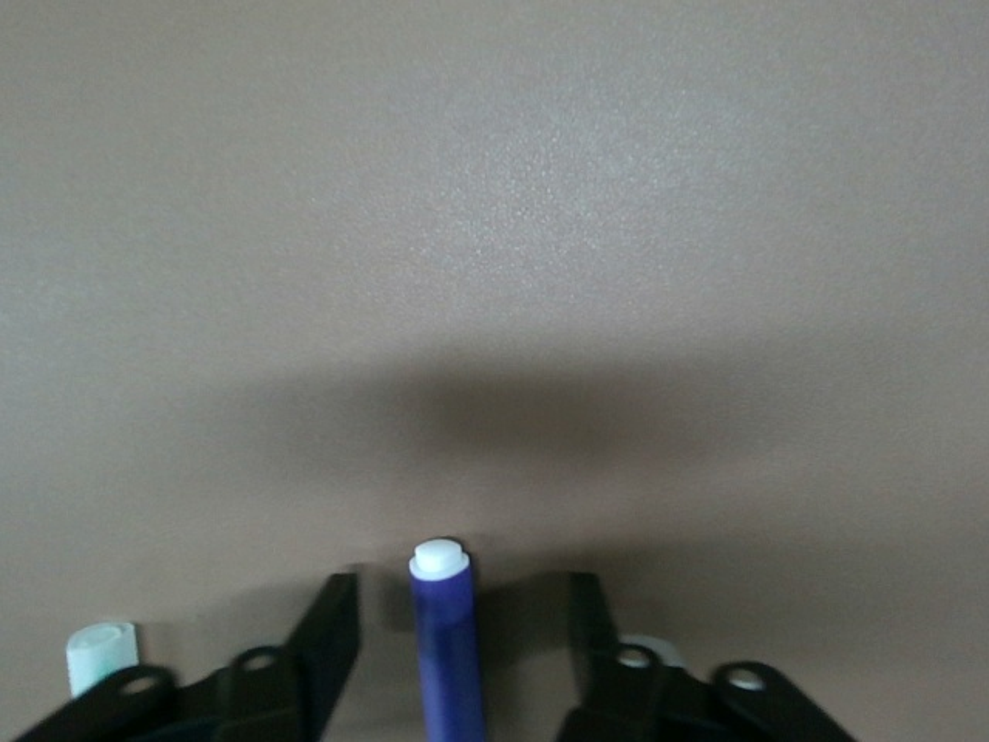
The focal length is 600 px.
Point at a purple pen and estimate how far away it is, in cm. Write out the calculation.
Location: (444, 636)
Opposite edges: (417, 643), (476, 638)
Size in the image = √((476 - 417)² + (643 - 638)²) = 59 px
Real size ≈ 1.5 cm
Distance = focal length · real size / size in the image = 600 · 1.5 / 59 = 15.3 cm
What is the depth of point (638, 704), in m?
0.10
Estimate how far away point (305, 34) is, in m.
0.14
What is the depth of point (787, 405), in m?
0.14
